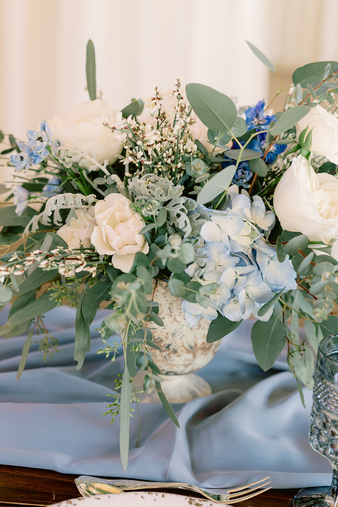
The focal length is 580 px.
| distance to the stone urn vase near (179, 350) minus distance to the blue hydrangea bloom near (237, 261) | 124 millimeters |
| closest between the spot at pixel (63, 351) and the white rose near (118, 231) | The white rose near (118, 231) |
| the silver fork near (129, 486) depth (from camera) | 613 millimeters |
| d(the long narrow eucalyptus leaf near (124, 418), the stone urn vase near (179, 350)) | 161 millimeters |
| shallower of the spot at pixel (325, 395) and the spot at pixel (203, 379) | The spot at pixel (325, 395) |
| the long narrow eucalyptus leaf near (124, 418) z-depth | 615 millimeters |
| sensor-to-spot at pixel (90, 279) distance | 695 millimeters |
